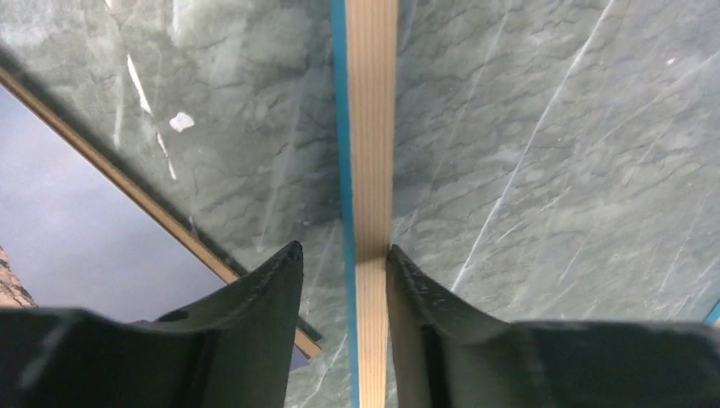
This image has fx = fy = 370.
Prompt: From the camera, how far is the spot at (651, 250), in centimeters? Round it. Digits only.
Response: 24

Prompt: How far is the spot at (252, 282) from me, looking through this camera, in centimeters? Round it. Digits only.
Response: 10

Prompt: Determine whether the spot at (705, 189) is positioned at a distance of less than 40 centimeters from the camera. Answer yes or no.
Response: yes

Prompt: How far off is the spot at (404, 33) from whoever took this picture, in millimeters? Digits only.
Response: 124

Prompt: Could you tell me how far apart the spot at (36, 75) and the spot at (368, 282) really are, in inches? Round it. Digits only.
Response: 5

